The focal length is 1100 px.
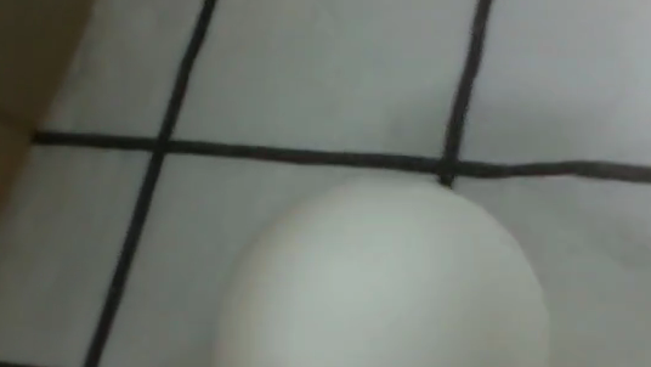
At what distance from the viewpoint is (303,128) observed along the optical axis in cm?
16.4

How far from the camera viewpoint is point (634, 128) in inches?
5.85

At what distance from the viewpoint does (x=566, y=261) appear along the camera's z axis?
0.143 meters

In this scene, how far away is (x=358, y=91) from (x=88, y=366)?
0.056 m

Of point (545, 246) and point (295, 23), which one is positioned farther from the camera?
point (295, 23)

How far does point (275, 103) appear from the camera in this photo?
0.167 m

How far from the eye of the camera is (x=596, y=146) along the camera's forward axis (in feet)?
0.489

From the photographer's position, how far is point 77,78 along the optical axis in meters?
0.180

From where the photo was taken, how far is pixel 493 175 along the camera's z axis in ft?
0.497

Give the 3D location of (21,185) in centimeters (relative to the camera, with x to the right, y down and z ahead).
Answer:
(-4.7, 0.0, 17.3)

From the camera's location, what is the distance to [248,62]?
0.172 meters

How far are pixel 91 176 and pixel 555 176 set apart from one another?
7.0 centimetres

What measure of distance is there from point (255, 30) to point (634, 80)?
5.9 cm

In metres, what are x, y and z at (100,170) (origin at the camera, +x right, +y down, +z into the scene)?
(-0.034, -0.002, 0.171)

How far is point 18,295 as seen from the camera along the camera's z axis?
16.5 cm

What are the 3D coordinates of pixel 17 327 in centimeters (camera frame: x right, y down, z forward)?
(-4.5, 2.1, 16.2)

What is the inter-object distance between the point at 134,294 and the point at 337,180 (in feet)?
0.110

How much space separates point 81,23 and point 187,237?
4.4 centimetres

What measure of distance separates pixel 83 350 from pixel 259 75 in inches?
1.92

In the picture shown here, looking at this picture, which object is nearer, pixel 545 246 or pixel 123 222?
pixel 545 246
